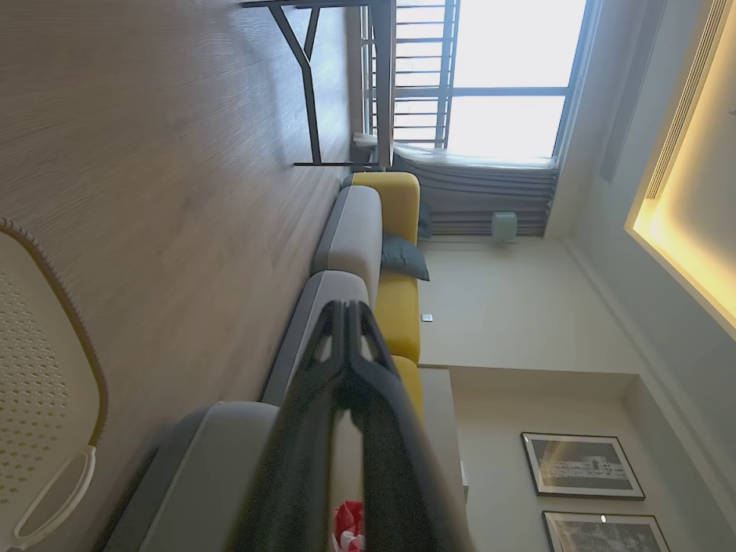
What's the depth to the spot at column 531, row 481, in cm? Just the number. 228.9
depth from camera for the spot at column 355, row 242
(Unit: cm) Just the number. 211.3
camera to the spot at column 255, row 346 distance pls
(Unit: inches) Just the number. 51.9
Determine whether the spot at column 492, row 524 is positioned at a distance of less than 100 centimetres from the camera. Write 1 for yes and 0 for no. 0
